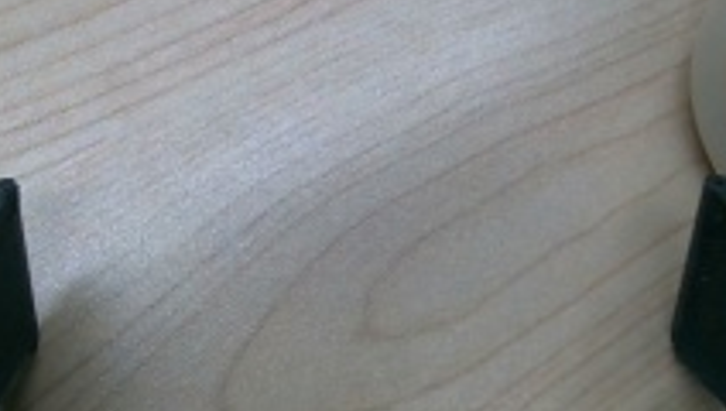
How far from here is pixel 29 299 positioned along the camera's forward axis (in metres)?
0.092

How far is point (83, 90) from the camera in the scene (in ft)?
0.373

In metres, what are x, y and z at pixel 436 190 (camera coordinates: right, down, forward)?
(0.011, -0.002, 0.111)

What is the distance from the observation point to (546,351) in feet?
0.334

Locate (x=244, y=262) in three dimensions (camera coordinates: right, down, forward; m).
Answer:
(-0.017, 0.008, 0.104)

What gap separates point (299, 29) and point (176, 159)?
0.030 metres

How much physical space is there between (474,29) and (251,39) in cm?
3.6

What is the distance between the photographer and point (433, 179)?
0.367ft

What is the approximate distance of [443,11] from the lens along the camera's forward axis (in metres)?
0.126

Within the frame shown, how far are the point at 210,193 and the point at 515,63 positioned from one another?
2.09 inches

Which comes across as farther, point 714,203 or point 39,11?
point 39,11

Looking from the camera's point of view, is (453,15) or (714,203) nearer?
(714,203)

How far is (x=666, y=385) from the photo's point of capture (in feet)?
0.332

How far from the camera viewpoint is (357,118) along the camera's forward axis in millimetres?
116

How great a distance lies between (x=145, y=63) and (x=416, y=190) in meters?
0.047

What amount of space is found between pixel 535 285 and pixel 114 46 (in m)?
0.075

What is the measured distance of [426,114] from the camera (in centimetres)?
11.7

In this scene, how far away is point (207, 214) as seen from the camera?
10.7 centimetres

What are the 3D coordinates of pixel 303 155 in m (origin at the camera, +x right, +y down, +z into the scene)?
(-0.009, -0.007, 0.112)

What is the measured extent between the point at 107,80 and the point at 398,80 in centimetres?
4.6

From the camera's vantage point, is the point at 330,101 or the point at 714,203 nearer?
the point at 714,203
